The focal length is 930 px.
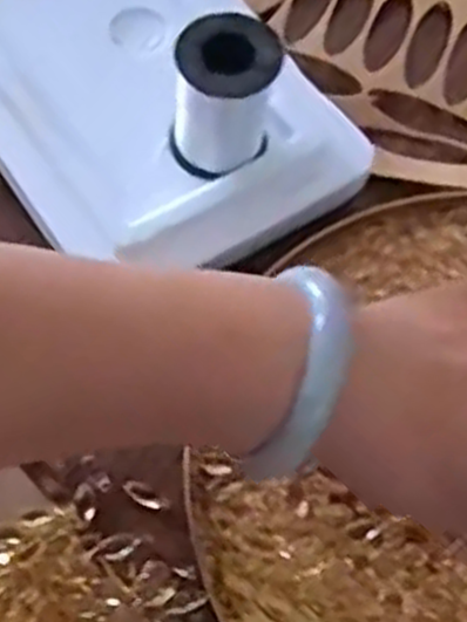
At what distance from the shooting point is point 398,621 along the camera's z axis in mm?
340

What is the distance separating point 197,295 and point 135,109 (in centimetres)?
17.3

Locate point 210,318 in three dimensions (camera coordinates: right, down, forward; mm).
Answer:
(-8, 2, 298)

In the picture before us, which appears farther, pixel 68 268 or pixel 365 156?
pixel 365 156

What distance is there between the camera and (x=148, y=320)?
29.6 cm

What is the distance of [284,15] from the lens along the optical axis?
49.9 centimetres

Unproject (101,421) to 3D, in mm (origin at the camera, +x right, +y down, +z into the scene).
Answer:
(-44, 36, 301)

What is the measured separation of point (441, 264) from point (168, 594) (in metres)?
0.194

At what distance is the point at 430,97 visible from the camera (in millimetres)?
481

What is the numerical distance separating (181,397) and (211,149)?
0.157 m

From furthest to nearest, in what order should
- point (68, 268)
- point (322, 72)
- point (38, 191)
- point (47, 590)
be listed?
point (322, 72)
point (38, 191)
point (47, 590)
point (68, 268)

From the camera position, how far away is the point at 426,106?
47.7 cm

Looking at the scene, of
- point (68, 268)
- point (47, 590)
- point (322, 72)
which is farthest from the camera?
point (322, 72)

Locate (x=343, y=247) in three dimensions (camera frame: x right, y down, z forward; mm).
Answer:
(48, -28, 427)

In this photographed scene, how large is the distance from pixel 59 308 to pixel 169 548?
11.4 centimetres

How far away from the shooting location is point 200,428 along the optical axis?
0.991 ft

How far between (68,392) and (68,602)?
0.085 meters

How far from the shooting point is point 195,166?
1.406 feet

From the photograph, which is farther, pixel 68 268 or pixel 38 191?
pixel 38 191

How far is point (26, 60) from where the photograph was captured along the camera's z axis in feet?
1.458

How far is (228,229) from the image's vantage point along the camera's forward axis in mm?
405

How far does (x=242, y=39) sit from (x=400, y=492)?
0.631 ft

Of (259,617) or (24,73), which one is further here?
(24,73)
